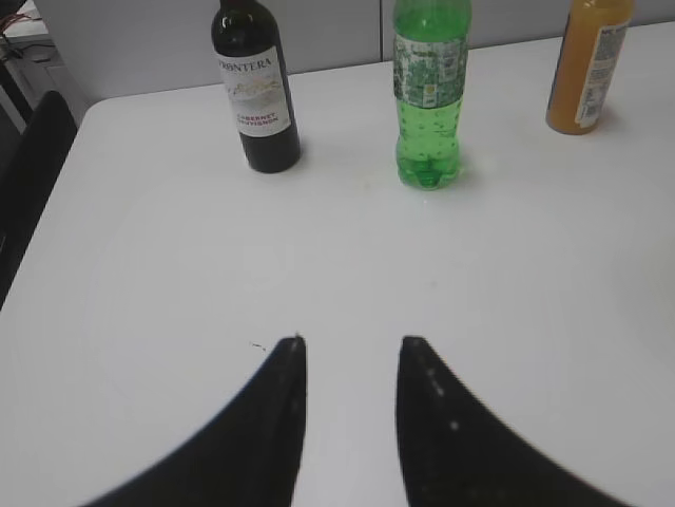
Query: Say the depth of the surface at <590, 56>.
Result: Approximately 49.4 centimeters.
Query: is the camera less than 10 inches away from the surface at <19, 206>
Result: No.
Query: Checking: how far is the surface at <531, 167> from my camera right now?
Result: Approximately 53.6 centimeters.
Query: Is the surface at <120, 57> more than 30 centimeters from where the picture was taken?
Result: Yes.
